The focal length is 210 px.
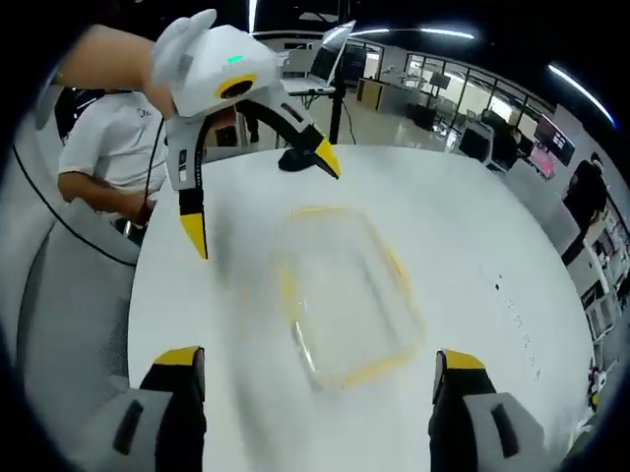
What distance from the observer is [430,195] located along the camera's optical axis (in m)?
0.406

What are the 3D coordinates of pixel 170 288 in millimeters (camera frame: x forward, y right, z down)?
(233, -201, 54)

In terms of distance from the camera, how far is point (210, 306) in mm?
226

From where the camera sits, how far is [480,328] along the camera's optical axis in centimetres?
21.7

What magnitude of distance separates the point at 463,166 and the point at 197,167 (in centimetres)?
79.7

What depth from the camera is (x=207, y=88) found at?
0.293 ft

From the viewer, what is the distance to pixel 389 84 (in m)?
3.295

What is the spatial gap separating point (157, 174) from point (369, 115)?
406.9 centimetres

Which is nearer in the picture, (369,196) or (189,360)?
(189,360)

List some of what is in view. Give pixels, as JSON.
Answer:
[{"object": "grey chair", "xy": [59, 296]}, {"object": "white shirt", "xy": [108, 147]}]

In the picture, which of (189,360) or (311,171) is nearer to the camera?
(189,360)

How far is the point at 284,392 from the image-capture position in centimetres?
17.4

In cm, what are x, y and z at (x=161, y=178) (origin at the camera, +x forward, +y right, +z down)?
(53.4, -52.7, -24.5)

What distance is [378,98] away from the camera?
357.5 cm

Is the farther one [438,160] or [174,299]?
[438,160]

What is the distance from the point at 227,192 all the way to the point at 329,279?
262mm

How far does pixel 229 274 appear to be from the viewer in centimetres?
25.5

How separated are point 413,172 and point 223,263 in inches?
18.83
